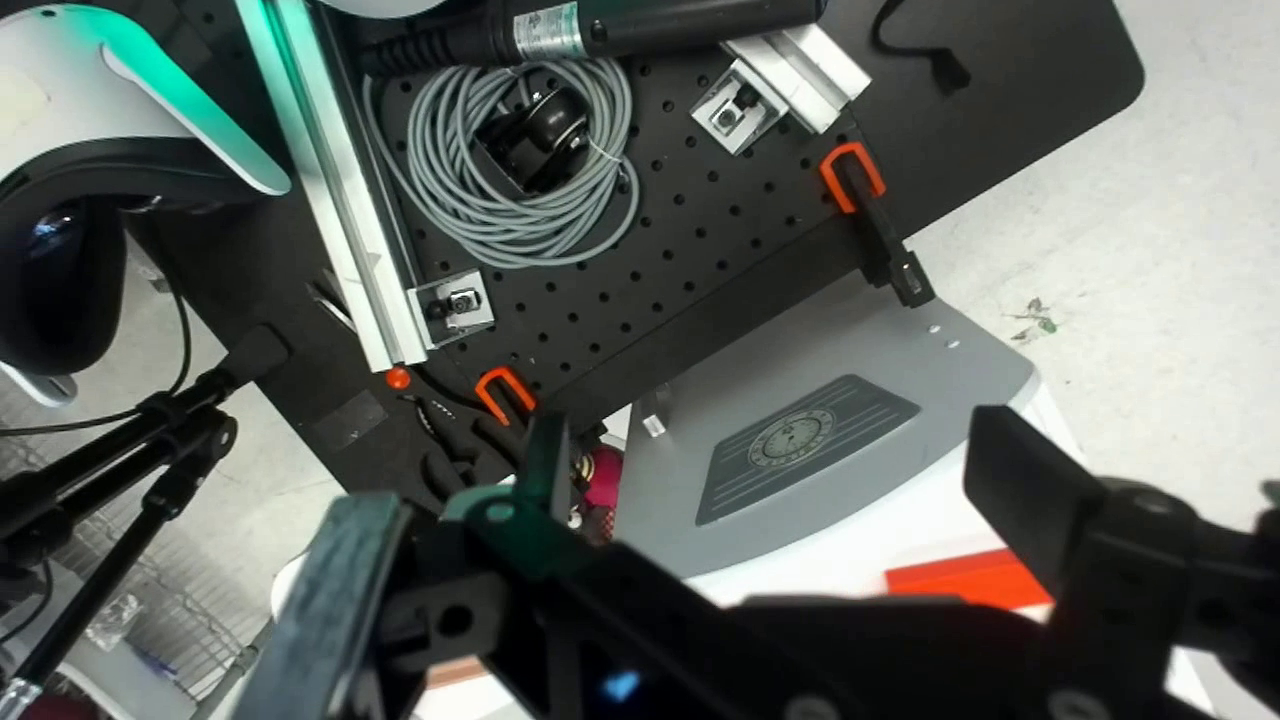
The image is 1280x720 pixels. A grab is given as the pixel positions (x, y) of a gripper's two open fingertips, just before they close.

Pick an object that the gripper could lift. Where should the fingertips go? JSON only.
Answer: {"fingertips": [[478, 411], [534, 374]]}

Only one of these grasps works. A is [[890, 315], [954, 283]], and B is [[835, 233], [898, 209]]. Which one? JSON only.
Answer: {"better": "B", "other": "off_balance"}

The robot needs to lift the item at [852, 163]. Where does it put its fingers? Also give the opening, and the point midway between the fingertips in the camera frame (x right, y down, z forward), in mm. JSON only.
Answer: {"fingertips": [[845, 236], [899, 209]], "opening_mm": 36, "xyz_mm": [144, -84, 452]}

